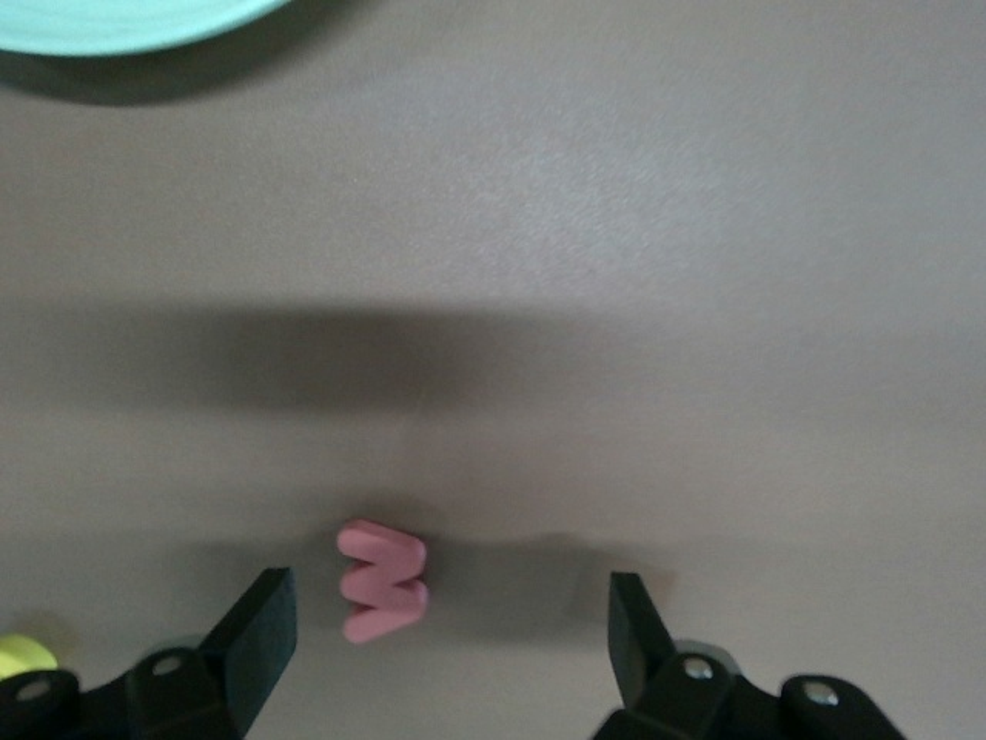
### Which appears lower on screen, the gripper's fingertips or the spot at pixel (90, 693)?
The spot at pixel (90, 693)

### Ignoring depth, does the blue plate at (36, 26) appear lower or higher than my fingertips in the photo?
Higher

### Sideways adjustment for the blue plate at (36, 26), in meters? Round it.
Left by 0.10 meters

